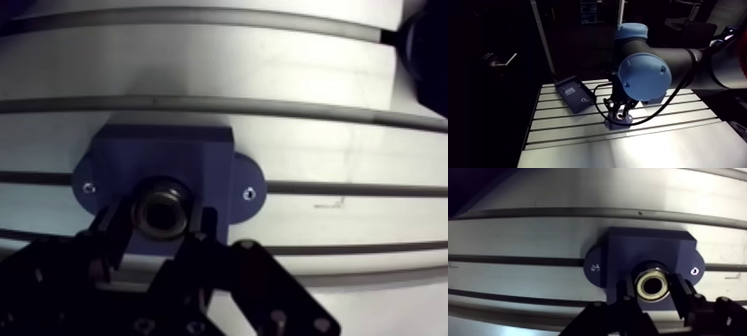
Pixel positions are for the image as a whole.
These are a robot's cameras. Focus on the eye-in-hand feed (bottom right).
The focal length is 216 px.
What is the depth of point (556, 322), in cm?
23.7
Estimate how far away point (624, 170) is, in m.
0.170
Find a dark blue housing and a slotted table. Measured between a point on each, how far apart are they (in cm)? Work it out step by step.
Dark blue housing: pixel (645, 254), depth: about 17.8 cm
Slotted table: pixel (518, 232), depth: about 19.2 cm
Gap across the image: about 12.0 cm
Depth gap = 19.2 - 17.8 = 1.4 cm
Distance = sqrt(gap across the image^2 + depth gap^2) = sqrt(12.0^2 + 1.4^2) = 12.1 cm
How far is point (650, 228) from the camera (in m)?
0.190
